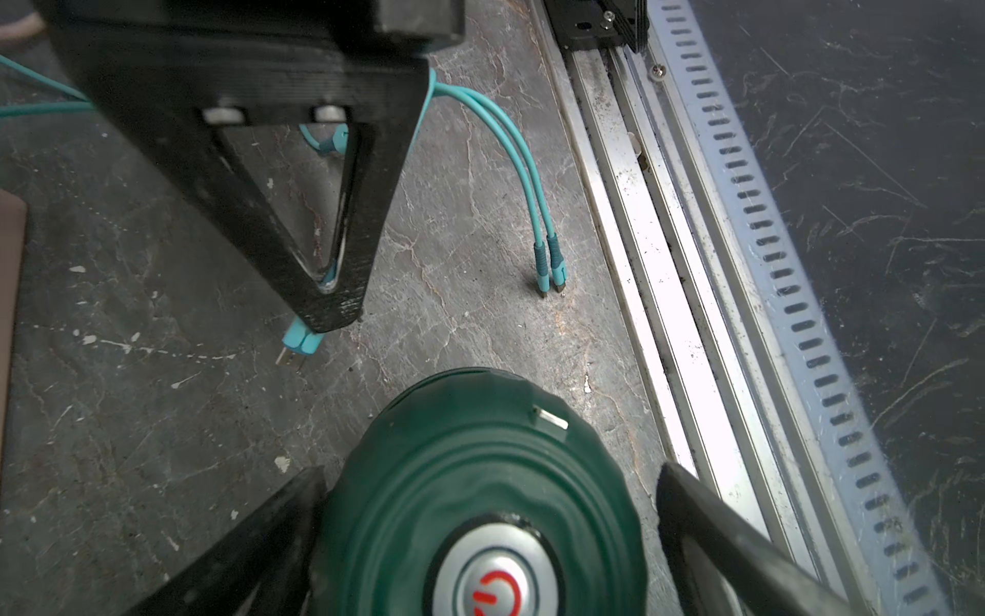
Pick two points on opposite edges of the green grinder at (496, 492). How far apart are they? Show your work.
Actual span ≈ 6.8 cm
Edges: (332, 492), (627, 492)
Span in pixels = 627 - 332 = 295 px
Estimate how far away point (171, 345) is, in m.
0.174
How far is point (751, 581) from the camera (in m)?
0.060
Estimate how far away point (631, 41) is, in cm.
24.5
